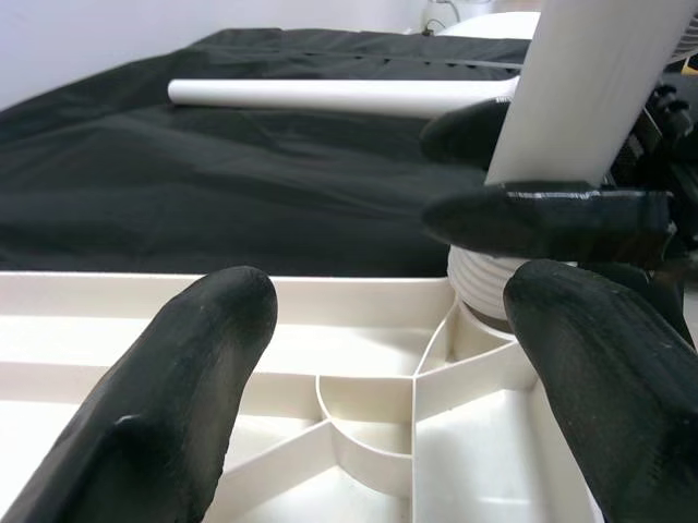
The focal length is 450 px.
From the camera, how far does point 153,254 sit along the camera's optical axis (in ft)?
0.839

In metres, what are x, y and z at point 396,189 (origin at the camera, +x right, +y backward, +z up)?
(0.029, -0.300, 0.049)

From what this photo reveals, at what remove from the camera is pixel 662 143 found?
0.143 m

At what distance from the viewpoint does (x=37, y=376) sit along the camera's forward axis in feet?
0.591

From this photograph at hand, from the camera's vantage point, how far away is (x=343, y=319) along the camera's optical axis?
0.211 metres

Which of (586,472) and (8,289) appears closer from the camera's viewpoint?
(586,472)

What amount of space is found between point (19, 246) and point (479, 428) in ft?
0.915

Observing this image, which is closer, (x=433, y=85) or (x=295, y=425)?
(x=295, y=425)

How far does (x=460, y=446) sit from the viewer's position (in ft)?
0.536

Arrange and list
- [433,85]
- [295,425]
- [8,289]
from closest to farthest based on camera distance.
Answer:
[295,425]
[8,289]
[433,85]

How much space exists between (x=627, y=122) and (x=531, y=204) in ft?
0.118

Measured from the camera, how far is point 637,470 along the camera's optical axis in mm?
61

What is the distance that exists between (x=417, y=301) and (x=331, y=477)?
0.084 metres

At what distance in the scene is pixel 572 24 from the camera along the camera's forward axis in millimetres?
120

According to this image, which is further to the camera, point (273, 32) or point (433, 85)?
point (273, 32)

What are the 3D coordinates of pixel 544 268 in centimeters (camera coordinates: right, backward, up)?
(3.9, -9.0, -0.2)

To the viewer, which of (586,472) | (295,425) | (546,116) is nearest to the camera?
(586,472)

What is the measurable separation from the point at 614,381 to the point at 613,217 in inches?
3.47

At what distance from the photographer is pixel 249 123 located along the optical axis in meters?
0.391

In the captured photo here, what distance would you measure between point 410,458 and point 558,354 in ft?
0.299

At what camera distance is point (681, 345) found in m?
0.063

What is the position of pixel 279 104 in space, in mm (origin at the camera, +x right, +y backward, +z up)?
(-67, -401, 143)

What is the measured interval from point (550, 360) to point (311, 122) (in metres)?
0.350
